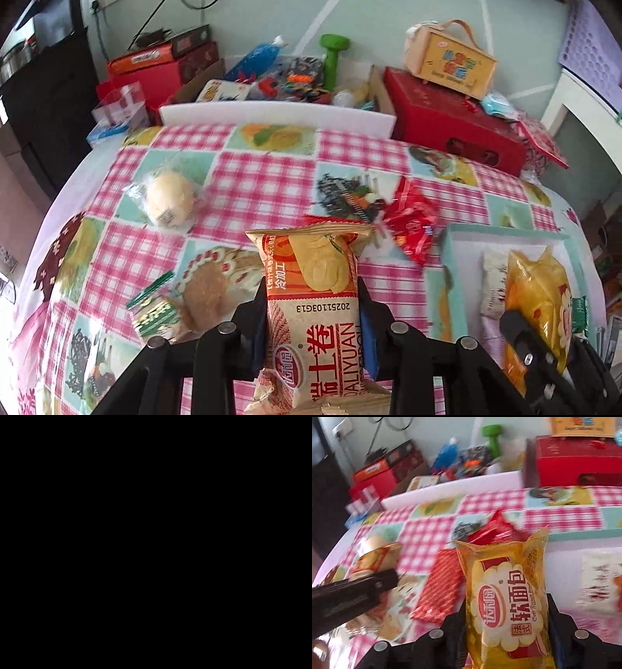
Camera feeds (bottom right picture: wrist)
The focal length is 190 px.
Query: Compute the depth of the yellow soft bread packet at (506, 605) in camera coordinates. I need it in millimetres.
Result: 86 millimetres
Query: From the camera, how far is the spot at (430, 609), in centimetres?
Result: 23.1 centimetres
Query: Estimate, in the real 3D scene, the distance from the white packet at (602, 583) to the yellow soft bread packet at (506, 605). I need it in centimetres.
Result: 13.8 centimetres
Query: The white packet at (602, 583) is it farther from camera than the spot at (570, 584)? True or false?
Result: False
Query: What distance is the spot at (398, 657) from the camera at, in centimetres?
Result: 7.1 centimetres
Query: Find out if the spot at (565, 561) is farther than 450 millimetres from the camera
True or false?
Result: False
